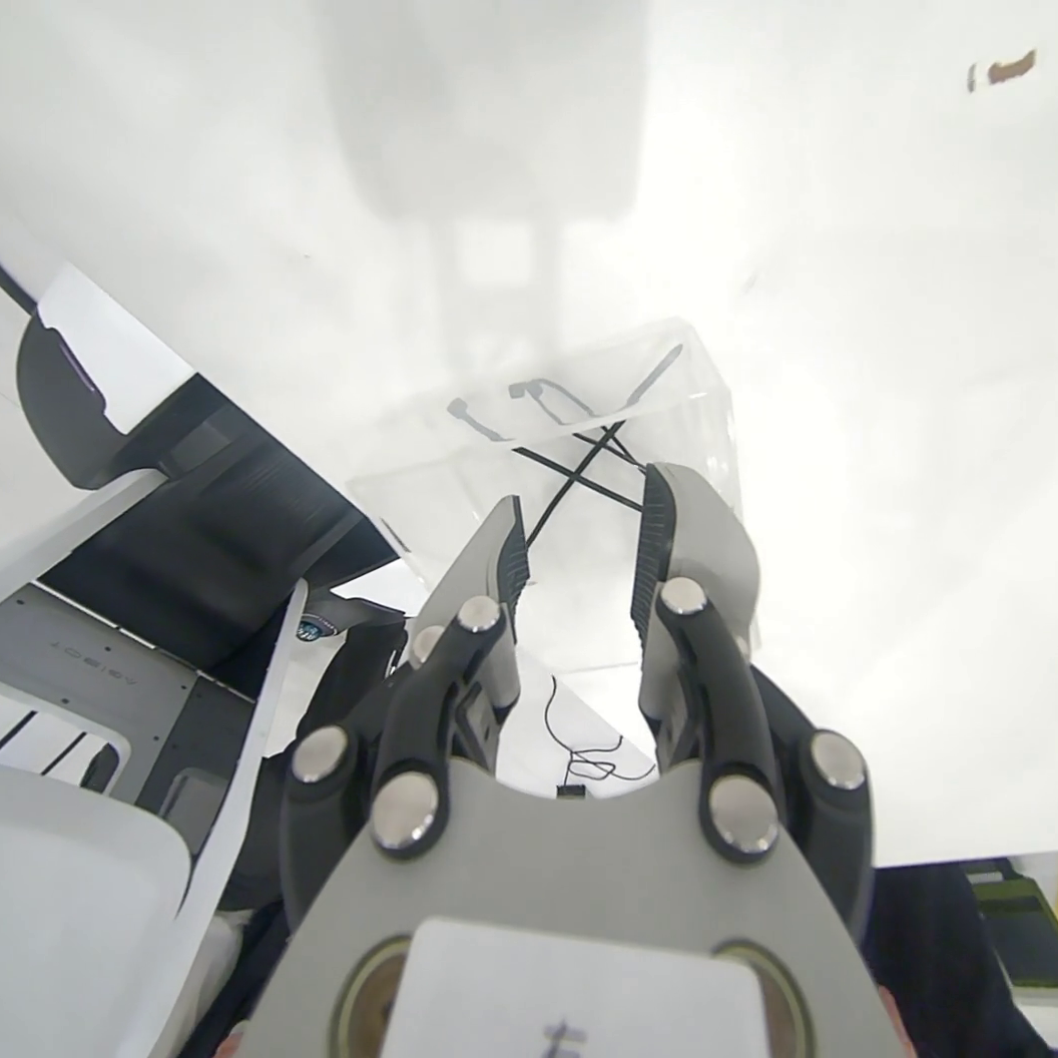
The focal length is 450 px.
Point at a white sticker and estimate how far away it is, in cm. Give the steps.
Pixel: (477, 990)
Edge pixels: (400, 988), (758, 988)
Apparent span = 758 - 400 = 358 px
Real span ≈ 3.5 cm
Depth = focal length * real span / apparent span = 450 * 3.5 / 358 = 4.4 cm
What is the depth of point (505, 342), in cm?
12.9
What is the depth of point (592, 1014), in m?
0.04
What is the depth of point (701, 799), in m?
0.06
